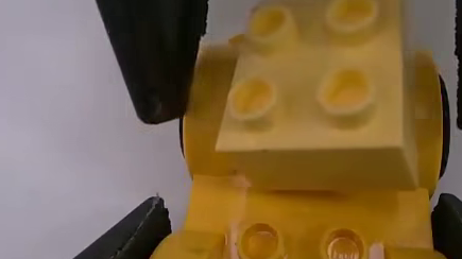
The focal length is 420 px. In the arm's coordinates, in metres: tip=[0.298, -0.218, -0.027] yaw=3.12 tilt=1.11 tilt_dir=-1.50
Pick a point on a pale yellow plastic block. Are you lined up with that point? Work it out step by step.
Pale yellow plastic block: at (303, 86)
Spot straight below the gripper: (290, 222)
Offset right in the picture ~ 0.009 m
Offset up in the picture ~ 0.013 m
Picture right, in the arm's axes = (cos(yaw), sin(yaw)) = (cos(3.12), sin(3.12)) = (-1.000, 0.022)
Picture up, in the arm's axes = (-sin(yaw), cos(yaw)) = (-0.022, -1.000)
Move = offset right * picture right + offset up * picture up = 0.009 * (-1.000, 0.022) + 0.013 * (-0.022, -1.000) = (-0.009, -0.013) m
Goal = tip + move = (0.298, -0.218) + (-0.009, -0.013) = (0.289, -0.231) m
Length of the move = sqrt((-0.009)**2 + (-0.013)**2) = 0.016 m
Lined up (within 0.02 m)? 0.016 < 0.02, so yes
